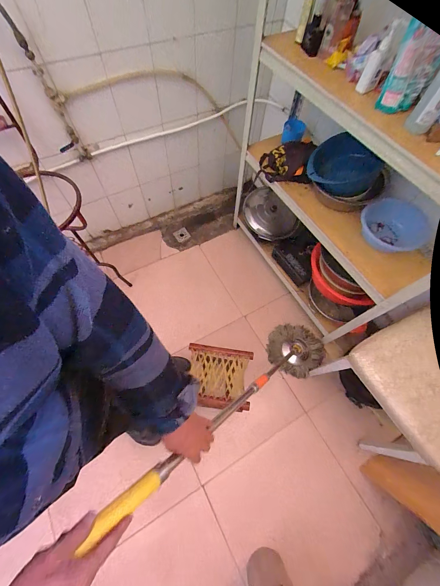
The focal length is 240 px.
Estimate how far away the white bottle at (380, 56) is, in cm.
66.8
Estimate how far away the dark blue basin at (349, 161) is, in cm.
91.6
